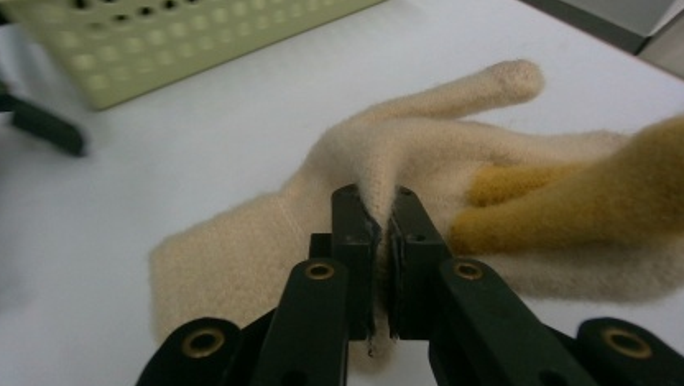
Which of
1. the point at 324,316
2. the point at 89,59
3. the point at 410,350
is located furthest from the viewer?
the point at 89,59

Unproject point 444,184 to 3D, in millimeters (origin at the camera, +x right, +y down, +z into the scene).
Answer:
(42, -3, 145)

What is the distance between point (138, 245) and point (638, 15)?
5.455 ft

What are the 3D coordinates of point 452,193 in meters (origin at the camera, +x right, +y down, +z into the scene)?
(0.045, 0.000, 0.144)

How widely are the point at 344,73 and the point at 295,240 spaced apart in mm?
149

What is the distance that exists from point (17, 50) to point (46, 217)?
6.63 inches

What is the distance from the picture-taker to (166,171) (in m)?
0.22

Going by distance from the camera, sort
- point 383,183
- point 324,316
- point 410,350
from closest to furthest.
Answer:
point 324,316
point 383,183
point 410,350

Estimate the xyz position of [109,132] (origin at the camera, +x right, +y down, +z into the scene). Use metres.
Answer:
(-0.153, -0.040, 0.233)

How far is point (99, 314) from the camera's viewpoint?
17.1cm

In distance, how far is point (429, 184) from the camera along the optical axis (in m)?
0.14

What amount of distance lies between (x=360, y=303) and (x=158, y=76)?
0.24m

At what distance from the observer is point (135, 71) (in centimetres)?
23.5

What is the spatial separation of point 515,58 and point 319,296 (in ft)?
0.92

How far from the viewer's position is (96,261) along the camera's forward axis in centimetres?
18.5

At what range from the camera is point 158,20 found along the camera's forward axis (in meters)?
0.22

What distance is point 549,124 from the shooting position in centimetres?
23.8

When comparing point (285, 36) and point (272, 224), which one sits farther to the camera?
point (285, 36)

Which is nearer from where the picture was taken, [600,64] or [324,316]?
[324,316]

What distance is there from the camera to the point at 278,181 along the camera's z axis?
213 mm

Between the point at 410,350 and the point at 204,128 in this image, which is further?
the point at 204,128

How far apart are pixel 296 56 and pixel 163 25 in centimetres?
9.4

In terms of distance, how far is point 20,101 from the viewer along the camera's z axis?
19.9cm
